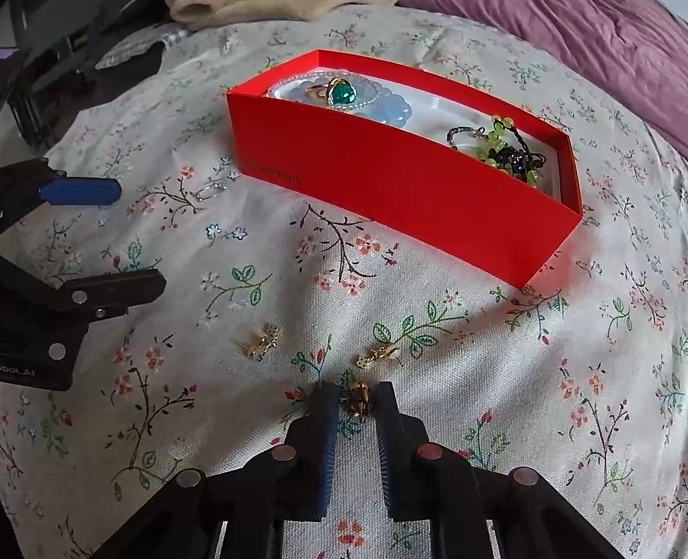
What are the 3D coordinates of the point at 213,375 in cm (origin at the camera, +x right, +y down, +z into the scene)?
(-5.4, 3.9, 11.7)

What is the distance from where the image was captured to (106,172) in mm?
191

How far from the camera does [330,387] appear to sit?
0.112 meters

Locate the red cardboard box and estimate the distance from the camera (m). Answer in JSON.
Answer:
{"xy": [418, 194], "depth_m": 0.138}

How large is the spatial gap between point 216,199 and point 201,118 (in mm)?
111

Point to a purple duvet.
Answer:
(597, 40)

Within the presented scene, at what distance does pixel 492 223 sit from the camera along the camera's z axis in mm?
128

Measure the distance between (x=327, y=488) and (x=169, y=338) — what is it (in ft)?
0.334

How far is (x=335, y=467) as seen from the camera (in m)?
0.102

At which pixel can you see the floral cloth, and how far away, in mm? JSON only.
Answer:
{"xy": [597, 375], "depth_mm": 114}

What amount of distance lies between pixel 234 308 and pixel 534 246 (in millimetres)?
141

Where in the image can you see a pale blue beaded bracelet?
[393,109]

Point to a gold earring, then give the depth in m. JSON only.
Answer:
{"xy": [378, 355], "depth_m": 0.127}

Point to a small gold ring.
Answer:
[356,397]

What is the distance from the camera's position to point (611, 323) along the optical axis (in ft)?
0.430

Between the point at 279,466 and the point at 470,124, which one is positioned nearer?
the point at 279,466

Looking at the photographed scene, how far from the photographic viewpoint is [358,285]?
140mm

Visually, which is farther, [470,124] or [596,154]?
[596,154]

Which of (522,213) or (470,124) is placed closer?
(522,213)

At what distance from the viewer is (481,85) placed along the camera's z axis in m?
0.269

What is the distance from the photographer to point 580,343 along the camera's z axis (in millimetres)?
124

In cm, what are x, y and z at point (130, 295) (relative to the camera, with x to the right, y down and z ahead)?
(-10.3, 0.5, 12.5)

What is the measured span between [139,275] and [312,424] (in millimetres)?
111
